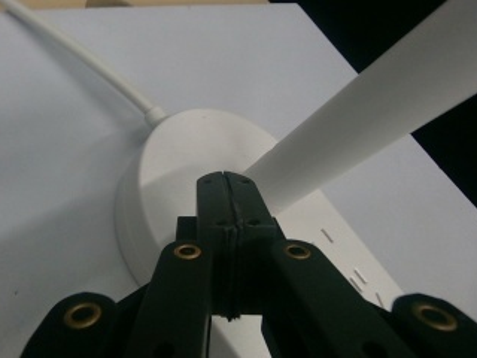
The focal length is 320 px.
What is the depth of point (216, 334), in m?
0.105
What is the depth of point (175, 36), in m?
0.227
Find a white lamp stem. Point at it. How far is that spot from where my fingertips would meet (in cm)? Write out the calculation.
Where the fingertips would meet: pixel (219, 200), depth: about 11.4 cm
White lamp stem: pixel (446, 63), depth: about 7.4 cm
Forward = object depth - fingertip depth = 7.4 - 11.4 = -4.0 cm
Right of the fingertips: about 4.9 cm
Down from the fingertips: about -3.4 cm
Straight-line distance = sqrt(forward^2 + right^2 + down^2) = sqrt((-4.0)^2 + 4.9^2 + (-3.4)^2) = 7.2 cm
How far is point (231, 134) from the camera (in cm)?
15.5
